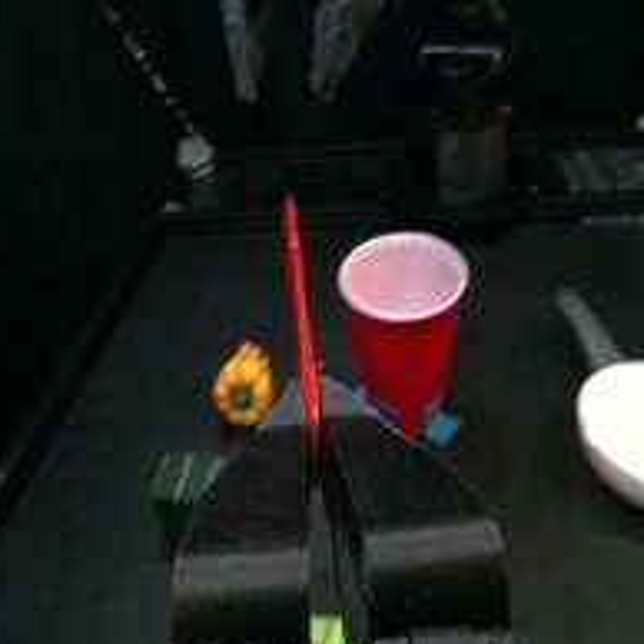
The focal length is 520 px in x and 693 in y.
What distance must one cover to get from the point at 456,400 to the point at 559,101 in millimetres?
506

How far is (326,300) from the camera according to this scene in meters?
0.588

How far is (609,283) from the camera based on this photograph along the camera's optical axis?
0.561 meters

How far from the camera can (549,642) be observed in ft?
1.073

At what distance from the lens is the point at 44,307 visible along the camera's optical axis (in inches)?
19.79

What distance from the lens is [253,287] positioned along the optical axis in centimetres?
62.3

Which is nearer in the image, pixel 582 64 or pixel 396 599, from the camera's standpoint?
pixel 396 599

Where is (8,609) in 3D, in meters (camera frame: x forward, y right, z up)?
(0.373, -0.233, -0.160)

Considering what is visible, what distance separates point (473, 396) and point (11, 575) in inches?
15.59

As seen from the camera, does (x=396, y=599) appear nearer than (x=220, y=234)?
Yes

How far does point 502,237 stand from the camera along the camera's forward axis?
0.639 meters

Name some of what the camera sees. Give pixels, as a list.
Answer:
- cup [403,307]
- blade [300,310]

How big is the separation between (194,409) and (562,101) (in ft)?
2.144

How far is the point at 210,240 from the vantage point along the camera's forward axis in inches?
27.75

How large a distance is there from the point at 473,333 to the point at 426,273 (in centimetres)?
11.3

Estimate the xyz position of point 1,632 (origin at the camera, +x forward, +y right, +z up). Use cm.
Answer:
(36.1, -23.0, -16.8)

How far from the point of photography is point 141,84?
27.79 inches
